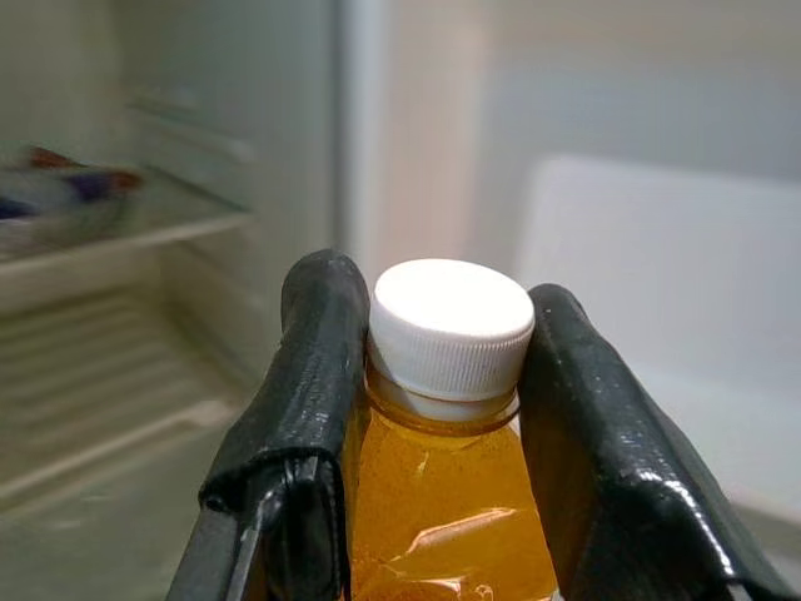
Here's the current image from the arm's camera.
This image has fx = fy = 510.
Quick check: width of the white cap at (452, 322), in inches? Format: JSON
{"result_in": 1.0}
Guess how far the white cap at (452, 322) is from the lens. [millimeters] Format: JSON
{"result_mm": 77}
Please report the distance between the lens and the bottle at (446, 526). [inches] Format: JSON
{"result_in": 3.7}
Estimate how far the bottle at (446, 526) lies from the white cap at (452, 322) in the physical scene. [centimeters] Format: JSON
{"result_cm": 4.2}
